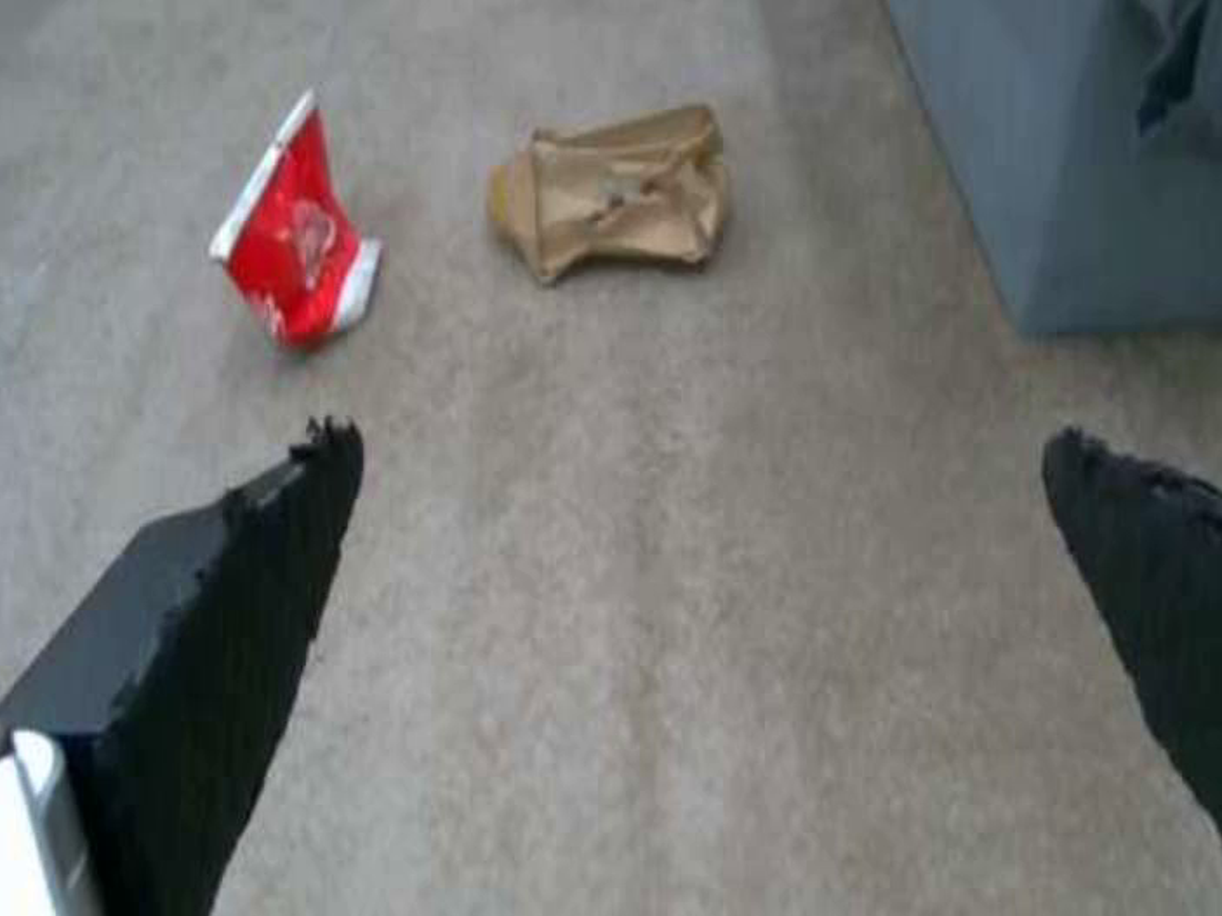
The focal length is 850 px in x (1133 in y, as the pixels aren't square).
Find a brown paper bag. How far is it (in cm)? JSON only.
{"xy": [631, 190], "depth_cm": 60.1}
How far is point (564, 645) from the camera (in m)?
0.444
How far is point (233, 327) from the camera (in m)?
0.615
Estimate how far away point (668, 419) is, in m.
0.527
